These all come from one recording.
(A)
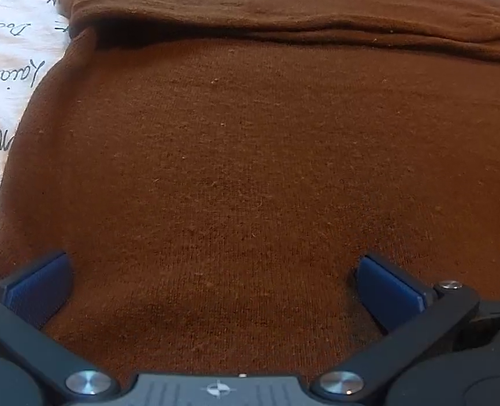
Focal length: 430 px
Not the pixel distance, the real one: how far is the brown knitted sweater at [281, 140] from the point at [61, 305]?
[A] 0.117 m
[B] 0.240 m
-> [A] 0.117 m
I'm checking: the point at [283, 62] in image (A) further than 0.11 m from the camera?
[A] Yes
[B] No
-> [A] Yes
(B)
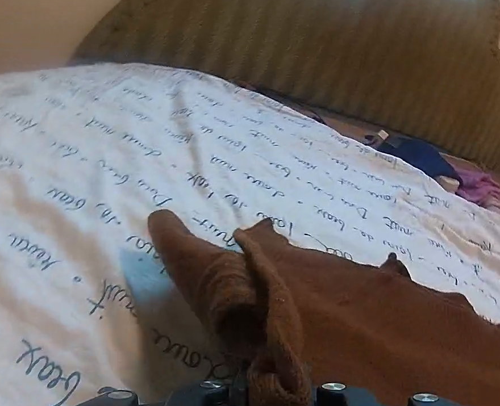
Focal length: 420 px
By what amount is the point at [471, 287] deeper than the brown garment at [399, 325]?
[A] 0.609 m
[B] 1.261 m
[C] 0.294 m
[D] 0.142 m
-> [D] 0.142 m
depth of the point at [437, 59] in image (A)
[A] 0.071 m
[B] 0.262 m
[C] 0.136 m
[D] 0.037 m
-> [B] 0.262 m
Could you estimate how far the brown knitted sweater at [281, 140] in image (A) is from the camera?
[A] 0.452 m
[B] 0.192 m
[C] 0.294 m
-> [B] 0.192 m
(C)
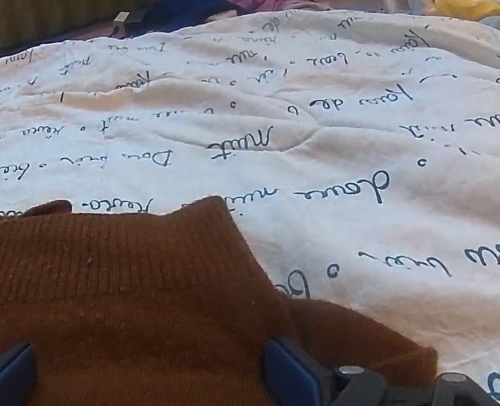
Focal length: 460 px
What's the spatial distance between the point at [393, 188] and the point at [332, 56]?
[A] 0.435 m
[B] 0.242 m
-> [B] 0.242 m
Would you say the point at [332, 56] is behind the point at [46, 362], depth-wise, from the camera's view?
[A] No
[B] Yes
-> [B] Yes
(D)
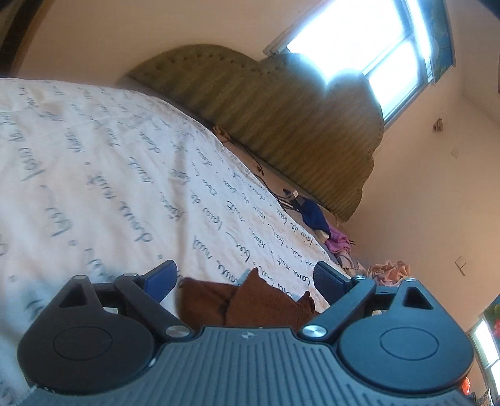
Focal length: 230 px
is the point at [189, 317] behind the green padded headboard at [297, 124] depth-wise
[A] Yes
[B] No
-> [B] No
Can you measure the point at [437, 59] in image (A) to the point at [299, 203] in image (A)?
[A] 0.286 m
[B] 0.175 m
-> [B] 0.175 m
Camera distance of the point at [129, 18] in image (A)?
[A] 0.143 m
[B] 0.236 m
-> [B] 0.236 m
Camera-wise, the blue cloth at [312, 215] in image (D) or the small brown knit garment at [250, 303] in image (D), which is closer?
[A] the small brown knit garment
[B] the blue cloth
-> [A] the small brown knit garment
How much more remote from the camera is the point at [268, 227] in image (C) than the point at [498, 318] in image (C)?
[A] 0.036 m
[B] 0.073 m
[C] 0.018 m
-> [B] 0.073 m
